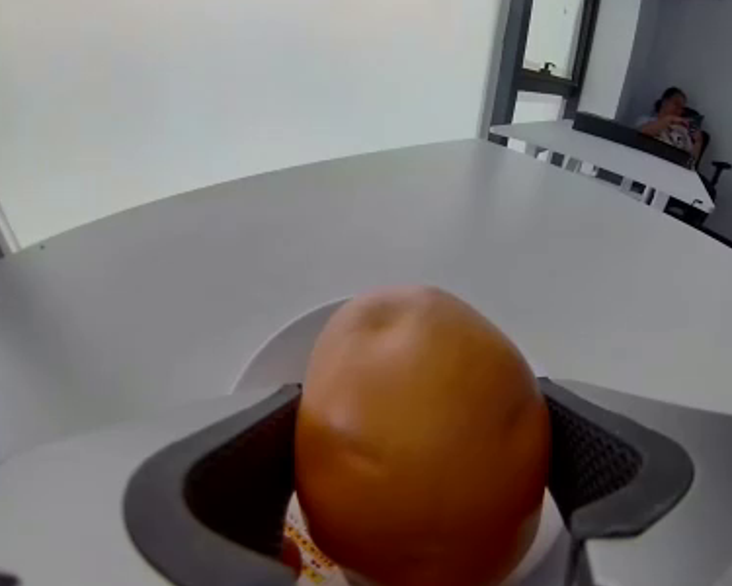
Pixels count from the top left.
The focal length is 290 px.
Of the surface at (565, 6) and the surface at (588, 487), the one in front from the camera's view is the surface at (588, 487).
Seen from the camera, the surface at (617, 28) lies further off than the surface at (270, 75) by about 27.0 centimeters.
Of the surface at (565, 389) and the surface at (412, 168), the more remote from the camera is the surface at (412, 168).
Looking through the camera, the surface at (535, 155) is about 62.4 centimeters away.
